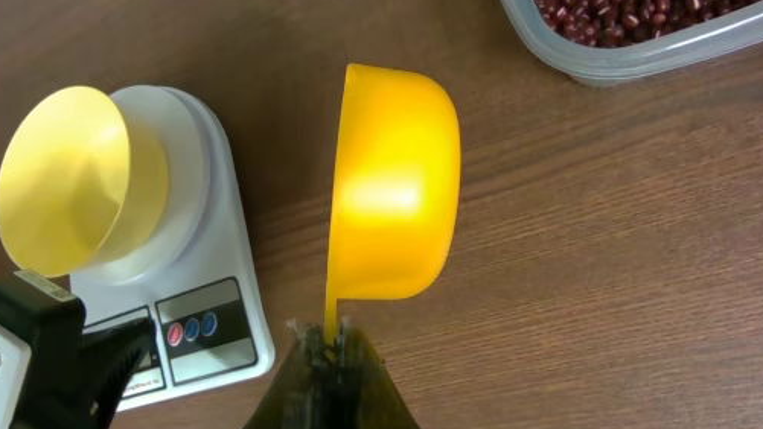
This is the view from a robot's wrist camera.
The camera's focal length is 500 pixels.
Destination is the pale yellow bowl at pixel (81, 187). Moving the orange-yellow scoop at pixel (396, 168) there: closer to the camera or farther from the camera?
Farther.
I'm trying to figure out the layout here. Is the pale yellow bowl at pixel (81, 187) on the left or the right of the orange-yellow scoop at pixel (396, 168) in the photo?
Left.
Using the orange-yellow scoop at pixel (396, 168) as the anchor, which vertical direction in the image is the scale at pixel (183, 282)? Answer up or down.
Down.
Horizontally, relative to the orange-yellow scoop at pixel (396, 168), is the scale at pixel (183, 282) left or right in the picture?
Left.
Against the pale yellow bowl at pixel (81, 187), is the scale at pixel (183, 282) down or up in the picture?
Down.
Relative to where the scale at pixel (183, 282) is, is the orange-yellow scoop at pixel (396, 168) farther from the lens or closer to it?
Closer.
